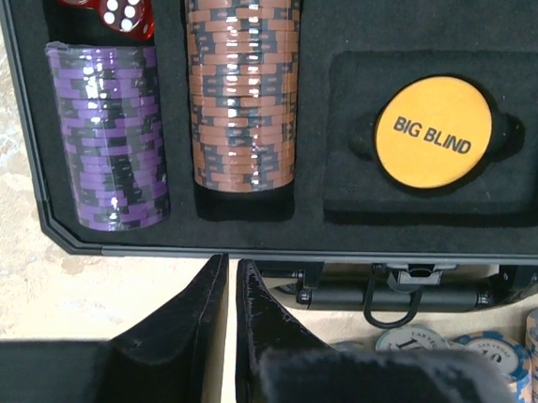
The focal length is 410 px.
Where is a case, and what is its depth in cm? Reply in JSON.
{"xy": [533, 31], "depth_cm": 13.8}
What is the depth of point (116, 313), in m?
0.256
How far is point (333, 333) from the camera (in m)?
0.253
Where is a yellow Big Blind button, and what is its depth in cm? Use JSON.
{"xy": [434, 119], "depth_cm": 16.7}
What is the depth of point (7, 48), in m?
0.149
